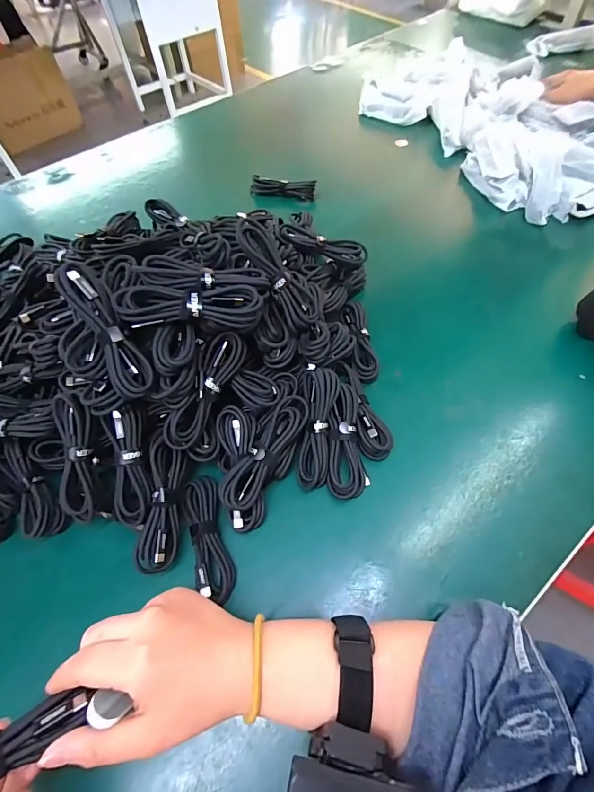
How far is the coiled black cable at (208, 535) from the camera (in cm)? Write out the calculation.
Edges: (200, 476), (220, 606)
Real size ~ 11.8 cm
Size in the image = sqrt((220 - 200)**2 + (606 - 476)**2) = 132 px
Focal length ~ 370 px
Depth = focal length * real size / size in the image = 370 * 11.8 / 132 = 33.1 cm
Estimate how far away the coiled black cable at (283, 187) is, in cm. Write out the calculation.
Edges: (250, 185), (315, 191)
Real size ~ 11.0 cm
Size in the image = sqrt((315 - 250)**2 + (191 - 185)**2) = 65 px
Depth = focal length * real size / size in the image = 370 * 11.0 / 65 = 62.6 cm
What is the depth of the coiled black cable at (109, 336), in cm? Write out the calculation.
Edges: (68, 262), (144, 396)
Real size ~ 12.4 cm
Size in the image = sqrt((144 - 68)**2 + (396 - 262)**2) = 154 px
Depth = focal length * real size / size in the image = 370 * 12.4 / 154 = 29.8 cm
